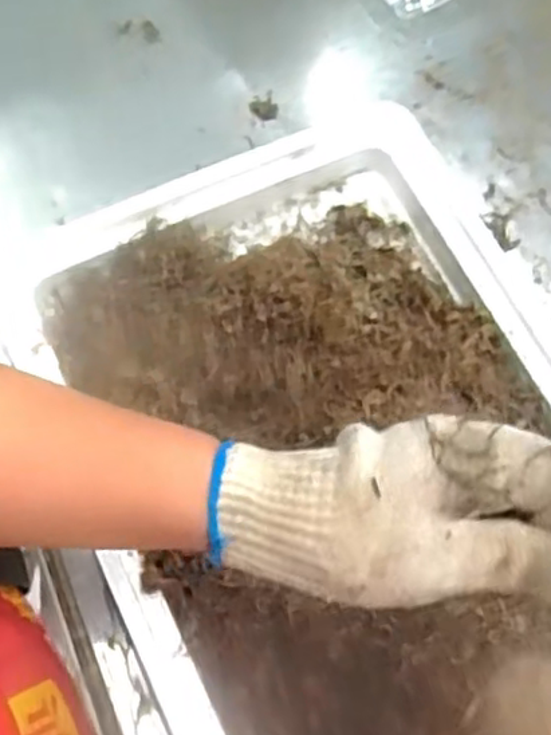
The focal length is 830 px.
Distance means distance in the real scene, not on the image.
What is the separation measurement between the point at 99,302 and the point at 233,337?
89 mm

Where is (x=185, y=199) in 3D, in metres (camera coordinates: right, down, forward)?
(-0.057, -0.103, 0.522)

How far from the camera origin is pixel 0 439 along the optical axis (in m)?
0.303

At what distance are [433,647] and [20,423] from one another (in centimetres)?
22.2

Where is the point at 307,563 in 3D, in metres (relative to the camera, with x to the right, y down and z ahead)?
(0.011, 0.071, 0.291)

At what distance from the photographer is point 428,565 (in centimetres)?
28.1

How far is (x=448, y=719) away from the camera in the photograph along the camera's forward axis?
39.0cm

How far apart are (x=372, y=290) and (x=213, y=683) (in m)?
0.246

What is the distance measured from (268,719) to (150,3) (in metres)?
0.512

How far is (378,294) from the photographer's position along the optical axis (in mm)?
509

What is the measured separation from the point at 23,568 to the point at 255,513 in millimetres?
205

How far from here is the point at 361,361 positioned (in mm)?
448

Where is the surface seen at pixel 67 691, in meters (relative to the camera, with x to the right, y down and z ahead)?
(-0.098, 0.153, 0.375)

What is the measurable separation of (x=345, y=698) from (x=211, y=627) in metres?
0.079

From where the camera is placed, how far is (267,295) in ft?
1.548

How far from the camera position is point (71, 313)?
500mm

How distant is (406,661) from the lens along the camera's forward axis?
39.3cm

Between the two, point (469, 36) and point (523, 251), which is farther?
point (469, 36)

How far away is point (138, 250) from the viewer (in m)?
0.507
